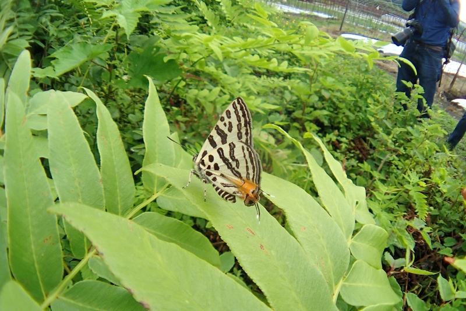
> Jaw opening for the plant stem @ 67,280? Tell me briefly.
I'd estimate 0.2 centimeters.
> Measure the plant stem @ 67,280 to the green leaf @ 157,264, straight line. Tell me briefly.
Around 3.7 centimeters, point to point.
